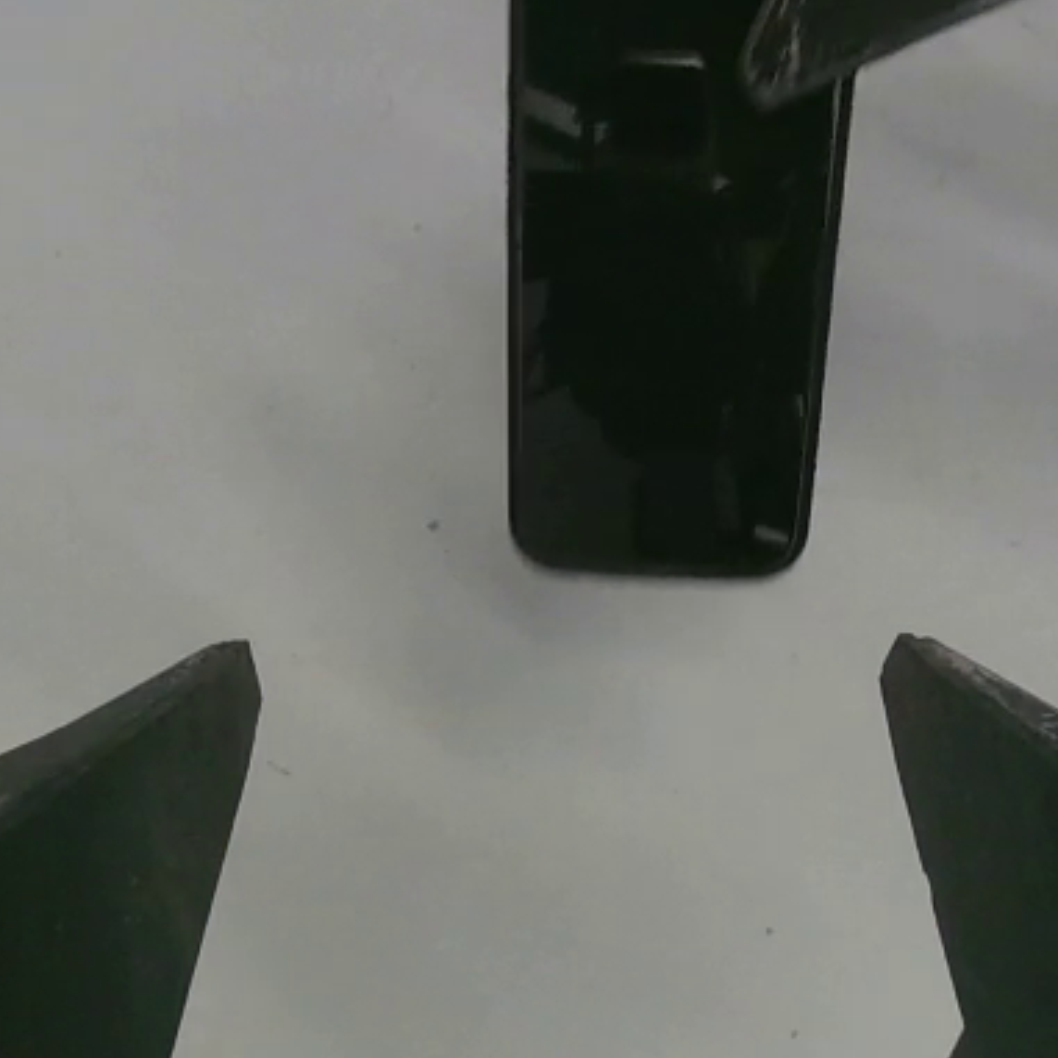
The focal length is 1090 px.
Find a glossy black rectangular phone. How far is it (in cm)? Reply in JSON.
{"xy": [673, 206], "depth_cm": 25.1}
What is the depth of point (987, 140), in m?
0.483
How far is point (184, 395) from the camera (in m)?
0.446
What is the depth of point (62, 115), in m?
0.507
